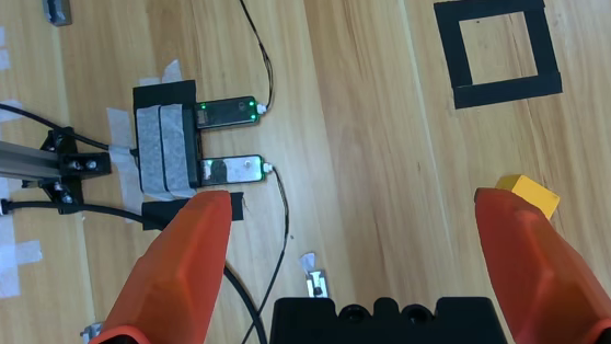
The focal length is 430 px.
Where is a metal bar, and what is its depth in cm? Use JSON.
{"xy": [10, 160], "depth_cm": 29.4}
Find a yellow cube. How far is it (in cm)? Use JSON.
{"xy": [545, 198], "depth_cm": 34.7}
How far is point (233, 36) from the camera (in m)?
0.390
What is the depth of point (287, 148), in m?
0.384
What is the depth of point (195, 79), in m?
0.386
